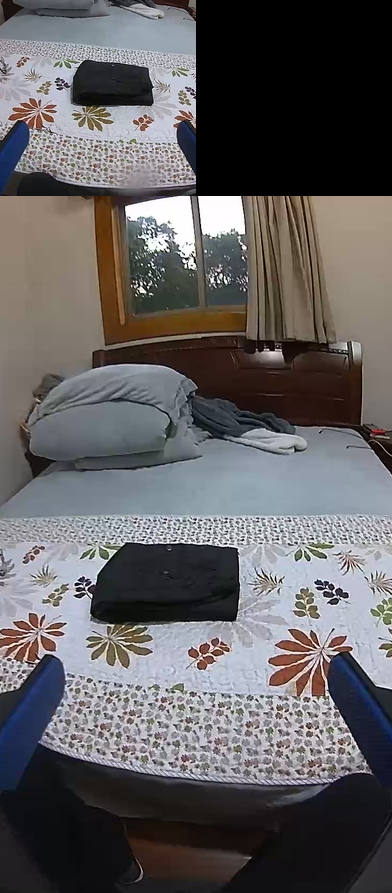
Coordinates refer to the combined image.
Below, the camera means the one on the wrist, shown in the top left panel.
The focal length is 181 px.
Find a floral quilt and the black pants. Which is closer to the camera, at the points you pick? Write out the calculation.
Floral quilt: pixel (31, 111), depth ≈ 61.9 cm
Black pants: pixel (112, 82), depth ≈ 73.2 cm
Comparison: 61.9 < 73.2
Closer to the camera: floral quilt
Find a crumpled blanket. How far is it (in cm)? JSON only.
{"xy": [131, 2], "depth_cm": 167.4}
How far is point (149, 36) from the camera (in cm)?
125.6
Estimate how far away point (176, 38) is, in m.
1.27
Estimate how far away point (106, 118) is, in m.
0.64
